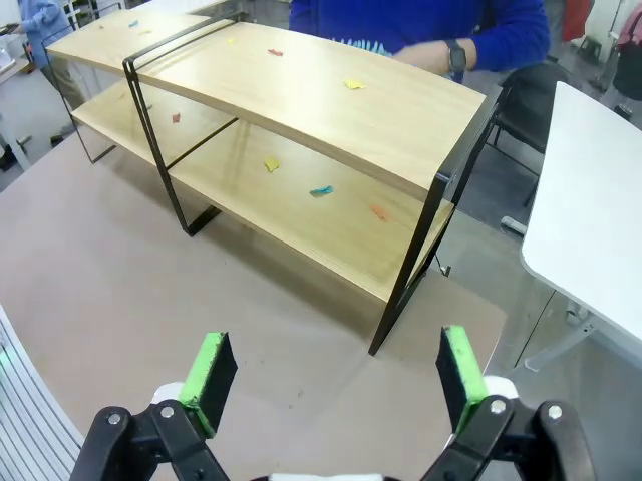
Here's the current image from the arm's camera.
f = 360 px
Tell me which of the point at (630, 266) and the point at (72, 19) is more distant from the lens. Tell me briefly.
The point at (72, 19), by depth.
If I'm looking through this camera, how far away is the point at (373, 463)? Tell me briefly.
The camera is 43.7 cm from the point at (373, 463).
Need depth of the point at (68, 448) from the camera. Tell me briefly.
About 41.4 cm.
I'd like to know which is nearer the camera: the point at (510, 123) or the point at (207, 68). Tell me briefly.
It's the point at (207, 68).
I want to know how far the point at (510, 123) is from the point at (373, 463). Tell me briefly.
Around 200.3 cm.
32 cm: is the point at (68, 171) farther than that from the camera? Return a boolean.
True
